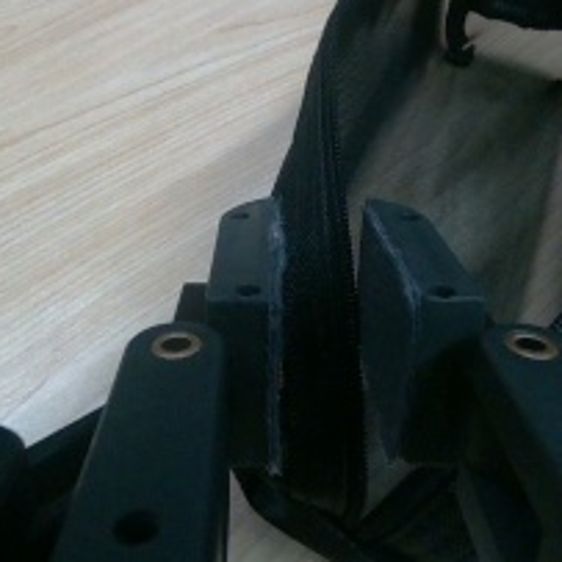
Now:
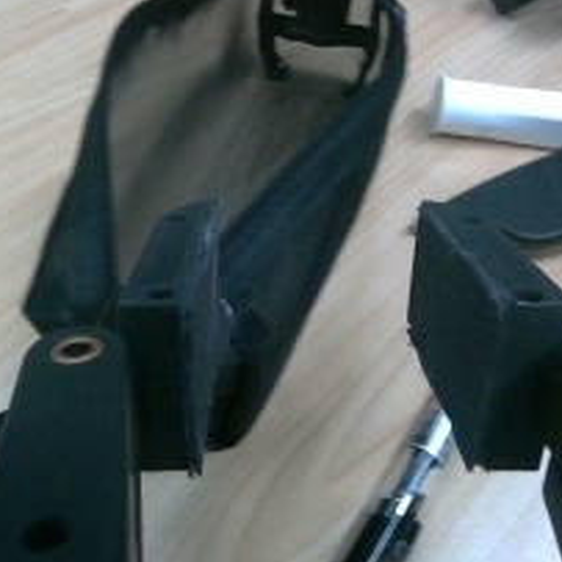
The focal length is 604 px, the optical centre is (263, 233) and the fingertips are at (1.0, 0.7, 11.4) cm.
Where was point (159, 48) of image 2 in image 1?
[373, 34]
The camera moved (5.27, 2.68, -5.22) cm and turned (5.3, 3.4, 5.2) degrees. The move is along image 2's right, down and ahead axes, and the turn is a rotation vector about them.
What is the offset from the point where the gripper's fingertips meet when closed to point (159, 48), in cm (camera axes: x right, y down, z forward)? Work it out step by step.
Same point in image 1: (373, 34)
Lens distortion: small
Corrected for the turn = (373, 34) rotated by (-5.3, -3.4, -5.2) degrees = (319, 88)
Disparity in x = 319 - 159 = 160 px
Pixels from centre = 319 - 263 = 56 px
Depth = (focal length * move right - pixels from centre * move ahead) / disparity = (604 * 5.27 - 56 * (-5.22)) / 160 = (3183.08 - (-292.32)) / 160 = 3475.4 / 160 = 21.7 cm
Right of the camera = (x - centre x) * depth / focal length = (159 - 263) * 21.7 / 604 = -3.7 cm
Down from the camera = (y - centre y) * depth / focal length = (48 - 233) * 21.7 / 604 = -6.6 cm
Offset = (right, down, depth) - fingertips = (-3.7, -6.6, 21.7) - (1.0, 0.7, 11.4) = (-4.7, -7.3, 10.3) cm
Would the fingertips close on that exact spot? no
